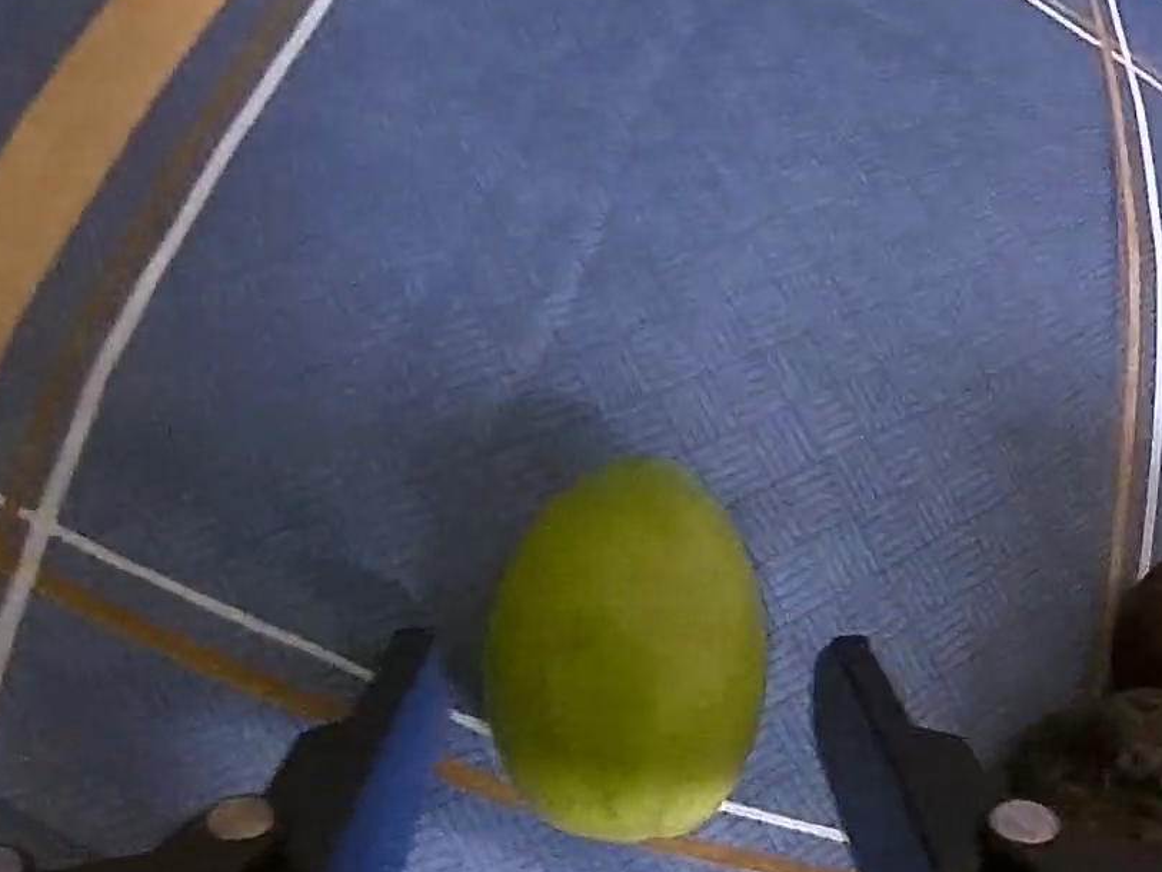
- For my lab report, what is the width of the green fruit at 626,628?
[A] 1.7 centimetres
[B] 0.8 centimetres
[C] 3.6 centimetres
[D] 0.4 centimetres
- C
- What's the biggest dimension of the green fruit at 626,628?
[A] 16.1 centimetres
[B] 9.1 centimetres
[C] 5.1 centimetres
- C
